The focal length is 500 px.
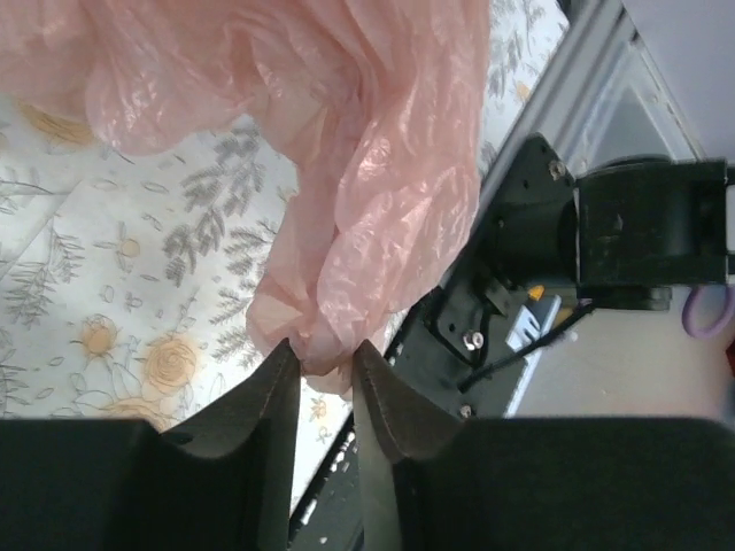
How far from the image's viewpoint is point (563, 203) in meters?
0.347

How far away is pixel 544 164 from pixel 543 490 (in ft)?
1.411

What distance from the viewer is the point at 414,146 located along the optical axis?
0.139 m

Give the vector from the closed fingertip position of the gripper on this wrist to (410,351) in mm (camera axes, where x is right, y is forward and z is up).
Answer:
(41, 196, -33)

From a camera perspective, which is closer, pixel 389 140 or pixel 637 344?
pixel 389 140

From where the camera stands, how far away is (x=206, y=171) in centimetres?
27.0

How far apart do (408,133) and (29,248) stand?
0.622ft

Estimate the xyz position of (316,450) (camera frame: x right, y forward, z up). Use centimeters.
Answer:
(-3.2, 30.3, -10.8)

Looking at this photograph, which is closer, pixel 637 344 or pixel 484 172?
pixel 484 172

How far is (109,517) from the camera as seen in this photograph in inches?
1.15

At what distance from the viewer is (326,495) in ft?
1.000

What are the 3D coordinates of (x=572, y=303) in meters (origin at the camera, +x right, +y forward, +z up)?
(0.180, 0.447, -0.025)

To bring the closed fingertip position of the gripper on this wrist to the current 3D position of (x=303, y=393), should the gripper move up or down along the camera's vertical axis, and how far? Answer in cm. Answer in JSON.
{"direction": "down", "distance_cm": 5.2}

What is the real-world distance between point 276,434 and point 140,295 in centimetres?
20.1

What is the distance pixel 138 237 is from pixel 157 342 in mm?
56

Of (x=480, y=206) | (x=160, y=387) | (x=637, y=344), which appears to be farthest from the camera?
(x=637, y=344)

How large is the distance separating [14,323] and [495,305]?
30.7cm

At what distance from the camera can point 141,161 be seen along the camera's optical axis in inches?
9.83

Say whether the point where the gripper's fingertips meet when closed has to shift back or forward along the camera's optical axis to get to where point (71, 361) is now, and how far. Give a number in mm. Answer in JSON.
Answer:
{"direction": "forward", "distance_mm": 80}

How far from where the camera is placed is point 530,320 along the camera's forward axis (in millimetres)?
420

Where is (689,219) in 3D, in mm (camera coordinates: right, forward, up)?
(171, 273, 30)

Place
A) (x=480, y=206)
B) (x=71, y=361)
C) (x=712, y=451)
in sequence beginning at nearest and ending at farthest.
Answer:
(x=712, y=451) < (x=71, y=361) < (x=480, y=206)

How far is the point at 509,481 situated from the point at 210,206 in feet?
0.860

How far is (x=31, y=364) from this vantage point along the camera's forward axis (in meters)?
0.219

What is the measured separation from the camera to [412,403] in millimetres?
93

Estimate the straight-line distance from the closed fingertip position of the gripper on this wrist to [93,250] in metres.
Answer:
0.155

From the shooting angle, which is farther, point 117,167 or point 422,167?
point 117,167
